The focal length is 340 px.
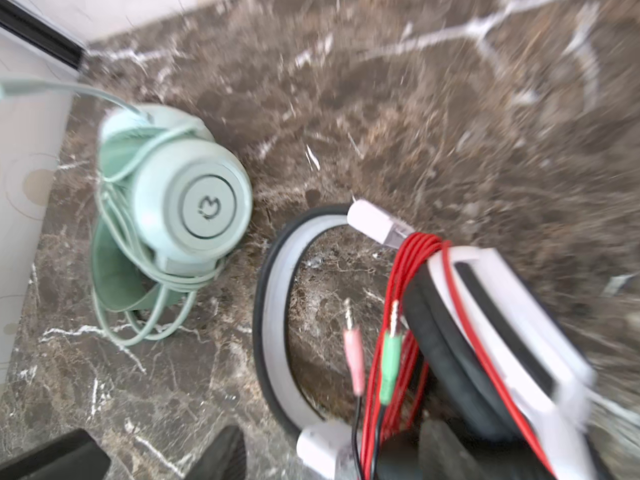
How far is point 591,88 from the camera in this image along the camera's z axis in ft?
0.701

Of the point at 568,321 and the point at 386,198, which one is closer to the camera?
the point at 568,321

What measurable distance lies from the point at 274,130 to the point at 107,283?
0.763 feet

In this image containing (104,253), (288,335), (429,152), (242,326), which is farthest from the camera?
(104,253)

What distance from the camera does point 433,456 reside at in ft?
0.250

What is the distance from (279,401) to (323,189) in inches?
6.56

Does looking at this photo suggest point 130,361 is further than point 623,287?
Yes

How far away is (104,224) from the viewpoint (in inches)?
14.91

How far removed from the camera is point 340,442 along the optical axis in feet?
0.702

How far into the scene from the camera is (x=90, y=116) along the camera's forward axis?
525mm

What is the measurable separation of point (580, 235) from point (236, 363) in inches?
11.23

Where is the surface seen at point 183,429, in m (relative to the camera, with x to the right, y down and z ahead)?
(-0.132, 0.173, 0.331)

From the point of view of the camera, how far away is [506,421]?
5.23 inches

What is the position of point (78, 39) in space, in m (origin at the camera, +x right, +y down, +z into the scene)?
(-0.393, -0.306, 0.576)

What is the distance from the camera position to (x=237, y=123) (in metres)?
0.368

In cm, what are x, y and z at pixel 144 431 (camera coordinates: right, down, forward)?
(-18.2, 18.7, 35.7)

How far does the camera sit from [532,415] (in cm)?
12.8

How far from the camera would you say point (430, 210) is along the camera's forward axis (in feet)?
0.823

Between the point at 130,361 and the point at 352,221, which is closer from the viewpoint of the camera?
the point at 352,221

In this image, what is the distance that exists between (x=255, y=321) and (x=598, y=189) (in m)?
0.250

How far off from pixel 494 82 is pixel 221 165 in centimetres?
22.0

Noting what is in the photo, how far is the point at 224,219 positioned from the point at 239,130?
0.366 feet

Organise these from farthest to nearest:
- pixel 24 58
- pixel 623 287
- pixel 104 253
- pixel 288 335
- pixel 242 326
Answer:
pixel 24 58
pixel 104 253
pixel 242 326
pixel 288 335
pixel 623 287
